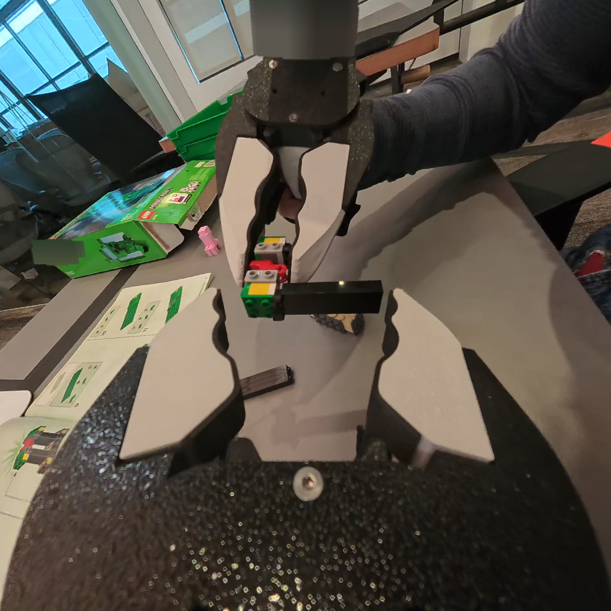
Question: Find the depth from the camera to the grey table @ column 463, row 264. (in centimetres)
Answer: 23.5cm

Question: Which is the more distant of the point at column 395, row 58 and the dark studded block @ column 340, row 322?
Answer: The point at column 395, row 58

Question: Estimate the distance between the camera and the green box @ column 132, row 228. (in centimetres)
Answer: 40.4cm

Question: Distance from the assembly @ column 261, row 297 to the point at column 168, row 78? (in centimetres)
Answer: 464.8cm

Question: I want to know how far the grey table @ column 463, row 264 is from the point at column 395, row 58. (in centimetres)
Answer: 57.5cm

